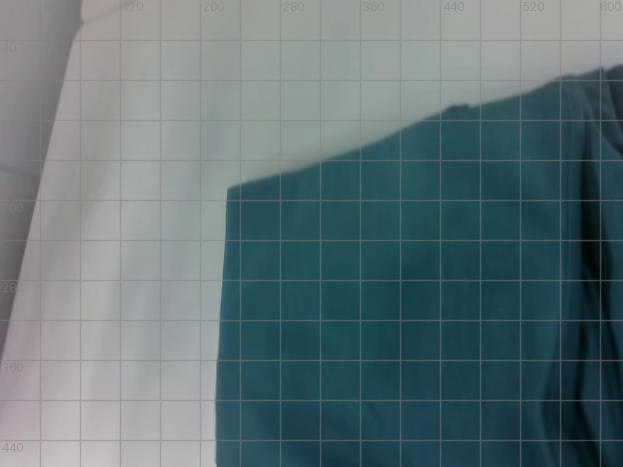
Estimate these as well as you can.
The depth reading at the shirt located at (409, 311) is thirty-two centimetres.
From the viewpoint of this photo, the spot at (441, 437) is thirty centimetres away.
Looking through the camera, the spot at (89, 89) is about seventy-three centimetres away.
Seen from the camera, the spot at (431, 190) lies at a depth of thirty-three centimetres.
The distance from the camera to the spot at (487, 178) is thirty-one centimetres.
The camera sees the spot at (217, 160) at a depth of fifty centimetres.
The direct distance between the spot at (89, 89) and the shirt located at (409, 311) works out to fifty-seven centimetres.
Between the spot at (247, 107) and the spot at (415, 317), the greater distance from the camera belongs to the spot at (247, 107).
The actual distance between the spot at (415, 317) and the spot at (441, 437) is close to six centimetres.
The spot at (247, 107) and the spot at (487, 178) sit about twenty-four centimetres from each other.
